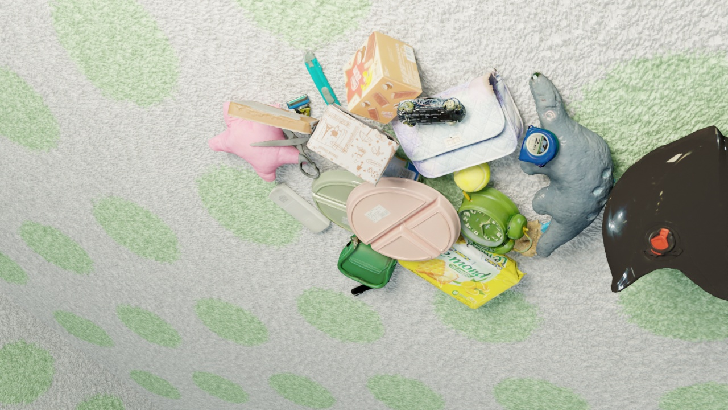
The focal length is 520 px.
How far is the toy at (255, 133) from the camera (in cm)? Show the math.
Edges: (223, 117), (298, 160)
True span across the line of sight ≈ 17.1 cm
Span in the image = √((298 - 223)² + (160 - 117)²) = 86 px
Depth = focal length · true span / span in the image = 520 · 17.1 / 86 = 103.4 cm
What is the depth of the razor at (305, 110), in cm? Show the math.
Edges: (290, 100), (306, 157)
True span across the line of sight ≈ 11.4 cm
Span in the image = √((306 - 290)² + (157 - 100)²) = 59 px
Depth = focal length · true span / span in the image = 520 · 11.4 / 59 = 100.5 cm
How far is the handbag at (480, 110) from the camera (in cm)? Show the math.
Edges: (404, 152), (516, 105)
True span across the line of sight ≈ 20.2 cm
Span in the image = √((516 - 404)² + (152 - 105)²) = 121 px
Depth = focal length · true span / span in the image = 520 · 20.2 / 121 = 86.8 cm
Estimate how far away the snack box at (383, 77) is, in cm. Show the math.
Edges: (381, 33), (381, 123)
True span across the line of sight ≈ 14.2 cm
Span in the image = 123 - 33 = 90 px
Depth = focal length · true span / span in the image = 520 · 14.2 / 90 = 82.0 cm
